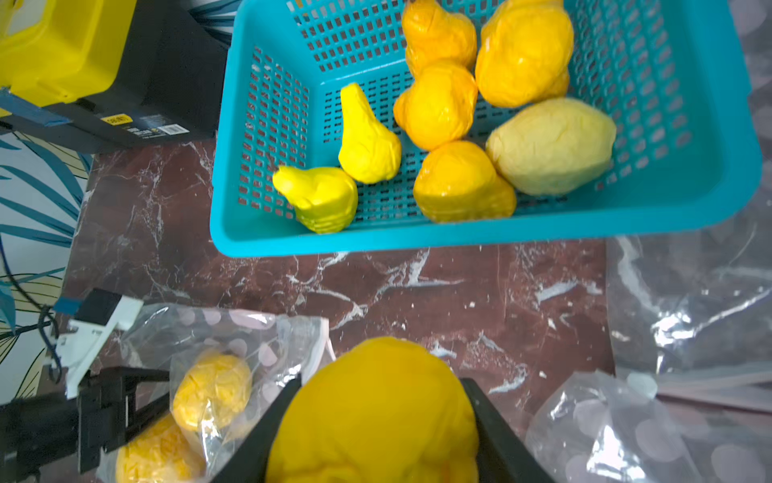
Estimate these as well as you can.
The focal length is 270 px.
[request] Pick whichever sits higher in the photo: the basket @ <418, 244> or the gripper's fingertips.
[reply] the basket @ <418, 244>
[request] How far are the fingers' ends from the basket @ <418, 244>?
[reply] approx. 9.8 centimetres
